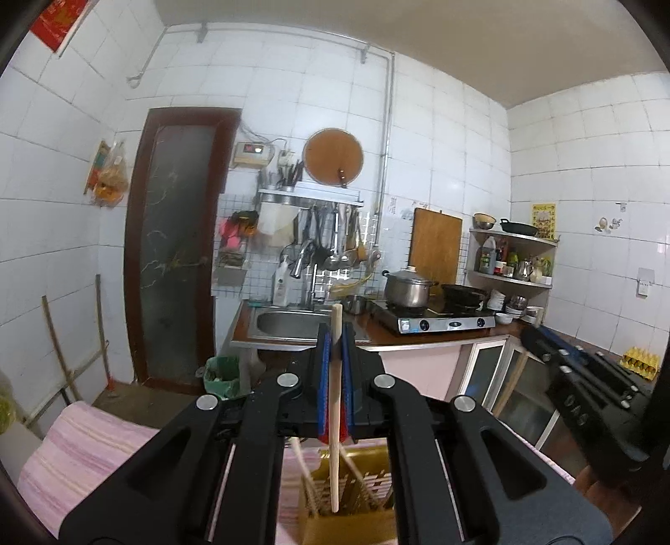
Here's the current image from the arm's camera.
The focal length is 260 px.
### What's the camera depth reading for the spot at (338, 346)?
Roughly 0.12 metres.

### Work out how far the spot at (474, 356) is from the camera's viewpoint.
Maybe 1.23 metres.

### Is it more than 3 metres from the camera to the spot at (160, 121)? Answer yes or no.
No.

